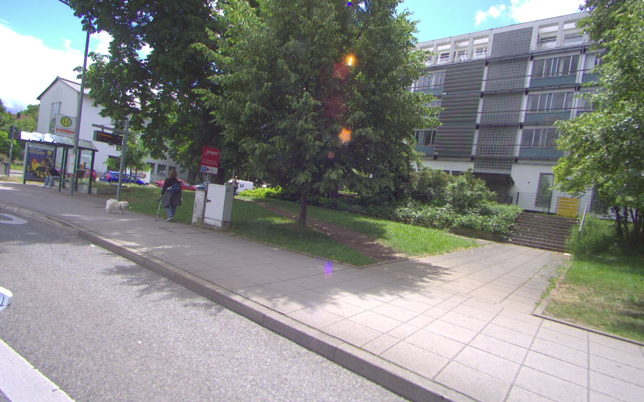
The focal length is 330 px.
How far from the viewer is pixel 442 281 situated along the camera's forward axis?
255 inches

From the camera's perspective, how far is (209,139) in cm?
1783

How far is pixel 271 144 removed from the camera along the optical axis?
8802mm

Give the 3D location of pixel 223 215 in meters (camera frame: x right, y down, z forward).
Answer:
(-2.93, 0.17, 9.75)

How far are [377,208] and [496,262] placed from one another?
1257 cm

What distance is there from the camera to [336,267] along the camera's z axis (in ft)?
21.9

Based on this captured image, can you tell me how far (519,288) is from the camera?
664cm

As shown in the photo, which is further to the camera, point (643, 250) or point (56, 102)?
point (56, 102)

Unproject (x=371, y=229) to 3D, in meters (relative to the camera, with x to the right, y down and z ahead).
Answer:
(1.88, 0.72, 12.87)

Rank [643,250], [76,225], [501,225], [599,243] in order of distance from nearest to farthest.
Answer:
[76,225]
[643,250]
[599,243]
[501,225]

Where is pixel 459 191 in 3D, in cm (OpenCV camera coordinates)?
(831, -107, 2027)

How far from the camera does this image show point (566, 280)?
7.83m

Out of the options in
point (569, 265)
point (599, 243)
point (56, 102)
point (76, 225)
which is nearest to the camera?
point (76, 225)

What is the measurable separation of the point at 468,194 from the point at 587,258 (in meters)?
7.44

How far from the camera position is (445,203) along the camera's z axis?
21.7m

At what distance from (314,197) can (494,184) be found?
59.9ft

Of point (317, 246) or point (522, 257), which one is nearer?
point (317, 246)

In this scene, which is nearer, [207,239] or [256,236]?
[207,239]

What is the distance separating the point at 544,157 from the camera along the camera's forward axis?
2903 centimetres

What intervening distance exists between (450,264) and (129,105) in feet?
62.2

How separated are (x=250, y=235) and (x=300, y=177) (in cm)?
244

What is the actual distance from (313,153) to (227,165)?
10405 millimetres

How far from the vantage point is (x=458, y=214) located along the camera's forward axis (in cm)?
1918
